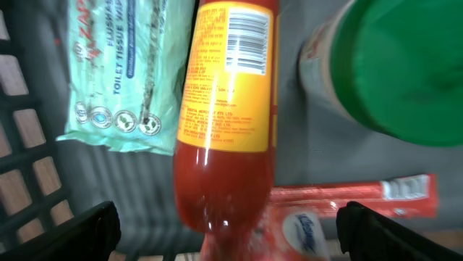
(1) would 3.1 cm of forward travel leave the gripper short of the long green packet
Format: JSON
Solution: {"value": true}
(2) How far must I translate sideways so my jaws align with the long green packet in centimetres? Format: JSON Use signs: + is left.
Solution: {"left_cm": 6}
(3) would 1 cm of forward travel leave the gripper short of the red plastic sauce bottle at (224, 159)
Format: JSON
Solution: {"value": true}
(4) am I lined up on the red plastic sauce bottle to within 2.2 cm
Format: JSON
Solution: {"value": true}
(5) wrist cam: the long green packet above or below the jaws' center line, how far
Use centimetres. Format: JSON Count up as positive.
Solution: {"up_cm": 6}
